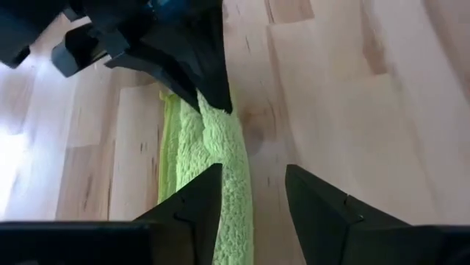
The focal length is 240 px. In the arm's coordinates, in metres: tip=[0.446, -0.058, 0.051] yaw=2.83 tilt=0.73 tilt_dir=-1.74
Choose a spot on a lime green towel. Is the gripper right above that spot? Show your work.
Lime green towel: pixel (203, 142)
Where the gripper would land: (262, 192)
Error right in the image ≈ -0.037 m
Error up in the image ≈ 0.031 m
Image right, in the arm's axes = (cos(yaw), sin(yaw)) = (cos(2.83), sin(2.83)) = (-0.952, 0.307)
Image up, in the arm's axes = (-sin(yaw), cos(yaw)) = (-0.307, -0.952)
Move = error right · image right + error up · image up = -0.037 · (-0.952, 0.307) + 0.031 · (-0.307, -0.952) = (0.026, -0.041) m
Target = tip + move = (0.446, -0.058) + (0.026, -0.041) = (0.472, -0.099) m
Length of the move = √(0.026² + (-0.041)²) = 0.049 m
Lined up (within 0.02 m)? 0.049 ≥ 0.02, so no
